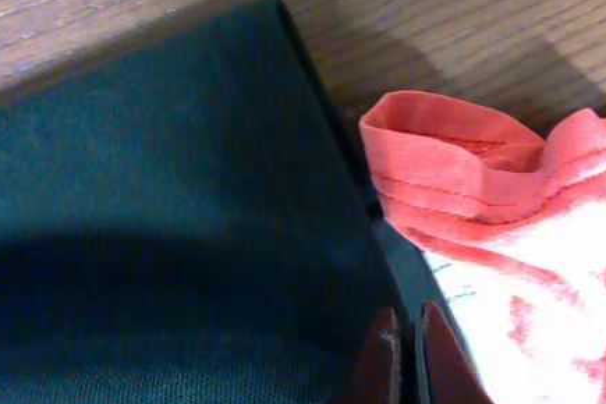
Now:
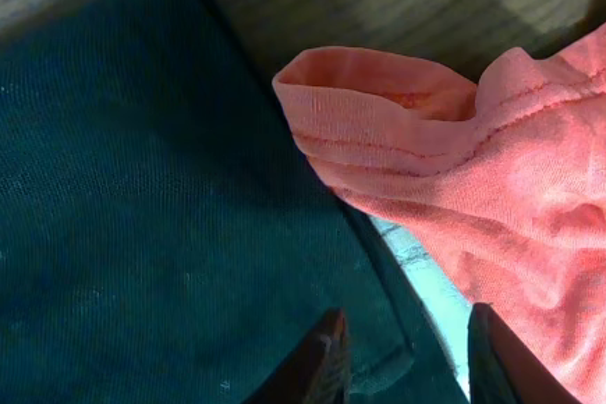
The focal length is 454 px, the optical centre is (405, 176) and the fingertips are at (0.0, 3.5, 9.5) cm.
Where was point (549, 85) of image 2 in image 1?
out of view
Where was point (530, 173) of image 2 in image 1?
[592, 230]
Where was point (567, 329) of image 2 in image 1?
out of view
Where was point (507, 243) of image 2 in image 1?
[561, 293]
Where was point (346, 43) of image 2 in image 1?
[422, 88]
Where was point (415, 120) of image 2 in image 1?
[486, 170]
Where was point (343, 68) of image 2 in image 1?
[419, 112]
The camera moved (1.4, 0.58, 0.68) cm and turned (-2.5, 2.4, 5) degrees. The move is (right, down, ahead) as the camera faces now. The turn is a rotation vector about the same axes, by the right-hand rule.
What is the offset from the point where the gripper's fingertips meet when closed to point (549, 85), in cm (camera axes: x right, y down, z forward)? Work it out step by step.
In image 1: out of view, so can't triangulate
Estimated depth ≈ 12.0 cm
Right of the camera = (x − centre x) × depth / focal length = (549 − 405) × 12.0 / 454 = 3.8 cm
Down from the camera = (y − centre y) × depth / focal length = (85 − 176) × 12.0 / 454 = -2.4 cm
Offset = (right, down, depth) − fingertips = (3.8, -2.4, 12.0) − (0.0, 3.5, 9.5) = (3.8, -5.9, 2.5) cm
Between the fingers? no
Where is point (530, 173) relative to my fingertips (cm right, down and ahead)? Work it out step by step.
In image 1: (592, 230)
Lens distortion: small
Without the rotation = (592, 230) rotated by (2.5, -2.4, -5) degrees = (573, 194)
Disparity in x = 573 − 530 = 43 px
Pixels from centre = 573 − 405 = 168 px
Depth = (focal length × move right − pixels from centre × move ahead) / disparity = (454 × 1.4 − 168 × 0.68) / 43 = (635.6 − 114.24) / 43 = 521.36 / 43 = 12.1 cm
Right of the camera = (x − centre x) × depth / focal length = (530 − 405) × 12.1 / 454 = 3.3 cm
Down from the camera = (y − centre y) × depth / focal length = (173 − 176) × 12.1 / 454 = -0.1 cm
Offset = (right, down, depth) − fingertips = (3.3, -0.1, 12.1) − (0.0, 3.5, 9.5) = (3.3, -3.6, 2.6) cm
Between the fingers? no
